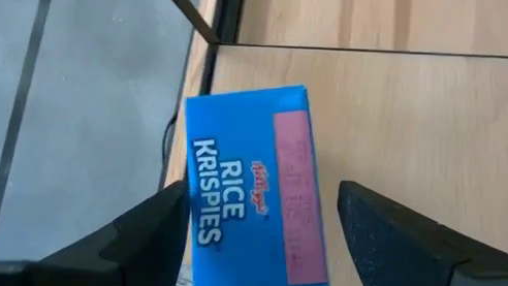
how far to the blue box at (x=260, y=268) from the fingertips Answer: 0.9 inches
